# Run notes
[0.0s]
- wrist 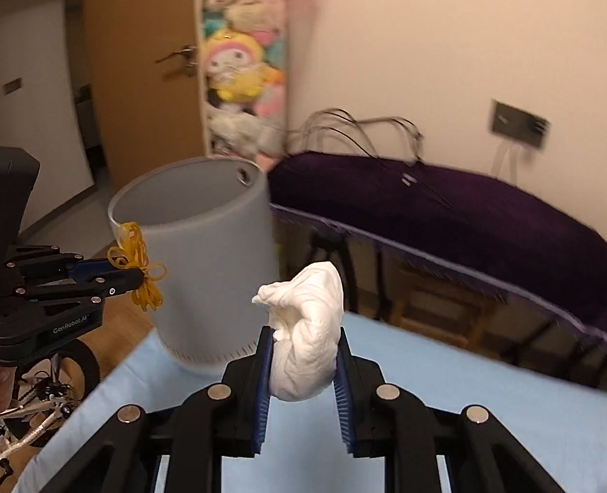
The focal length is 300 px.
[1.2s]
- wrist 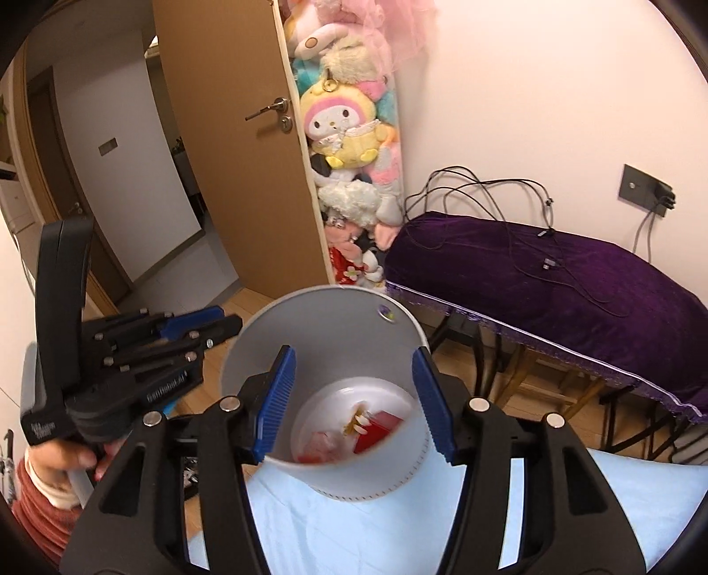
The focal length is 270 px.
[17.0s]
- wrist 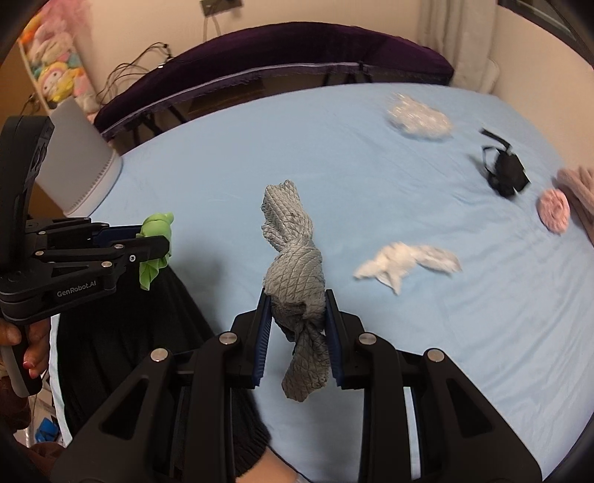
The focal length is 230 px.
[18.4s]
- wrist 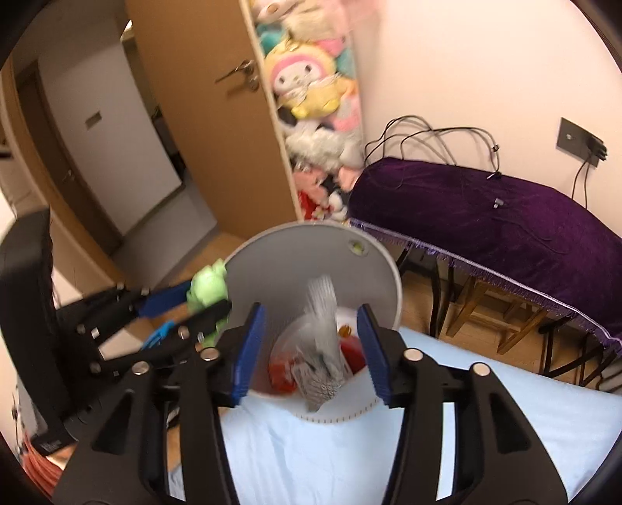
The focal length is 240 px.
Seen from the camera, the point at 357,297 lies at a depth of 40.6 centimetres.
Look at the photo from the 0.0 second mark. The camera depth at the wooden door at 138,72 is 93.2 centimetres.
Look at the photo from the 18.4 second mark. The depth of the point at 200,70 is 68.5 centimetres.
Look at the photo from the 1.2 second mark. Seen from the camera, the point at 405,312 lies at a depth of 28.1 centimetres.
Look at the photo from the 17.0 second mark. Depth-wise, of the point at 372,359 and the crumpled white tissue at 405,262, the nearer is the point at 372,359.
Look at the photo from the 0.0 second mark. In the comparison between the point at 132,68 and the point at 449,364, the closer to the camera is the point at 449,364.
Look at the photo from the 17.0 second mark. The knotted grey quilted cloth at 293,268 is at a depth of 11.5 centimetres.
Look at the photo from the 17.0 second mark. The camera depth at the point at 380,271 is 25.1 centimetres.
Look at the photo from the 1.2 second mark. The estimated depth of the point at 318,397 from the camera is 48.0 centimetres.
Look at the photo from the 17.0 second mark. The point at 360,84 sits 54.5 centimetres from the camera.
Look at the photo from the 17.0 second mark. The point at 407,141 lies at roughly 38.7 centimetres from the camera.
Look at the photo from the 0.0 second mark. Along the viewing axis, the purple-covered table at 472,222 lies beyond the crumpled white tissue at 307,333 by 45.6 centimetres.
